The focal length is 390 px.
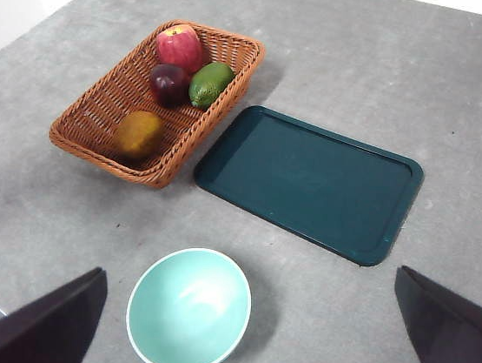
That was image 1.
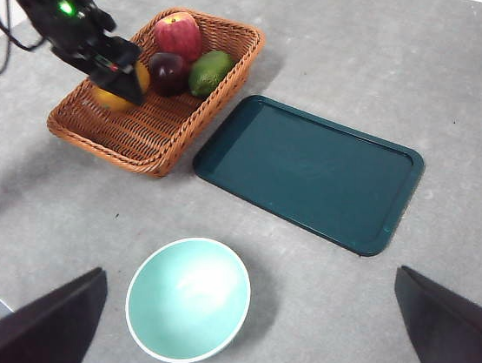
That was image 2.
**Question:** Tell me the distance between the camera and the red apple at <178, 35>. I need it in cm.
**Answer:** 57.7 cm

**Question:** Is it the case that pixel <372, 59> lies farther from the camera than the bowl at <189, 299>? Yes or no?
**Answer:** Yes

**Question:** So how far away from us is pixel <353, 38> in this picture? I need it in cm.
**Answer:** 64.3 cm

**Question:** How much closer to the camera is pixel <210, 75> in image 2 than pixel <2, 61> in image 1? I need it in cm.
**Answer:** 20.1 cm

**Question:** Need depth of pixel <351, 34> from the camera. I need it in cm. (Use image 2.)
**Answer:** 64.9 cm

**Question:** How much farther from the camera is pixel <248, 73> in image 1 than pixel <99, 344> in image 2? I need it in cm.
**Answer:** 13.4 cm

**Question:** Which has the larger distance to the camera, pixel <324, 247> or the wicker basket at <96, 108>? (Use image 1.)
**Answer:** The wicker basket at <96, 108>

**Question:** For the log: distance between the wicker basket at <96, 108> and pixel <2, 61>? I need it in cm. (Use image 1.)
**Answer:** 31.6 cm

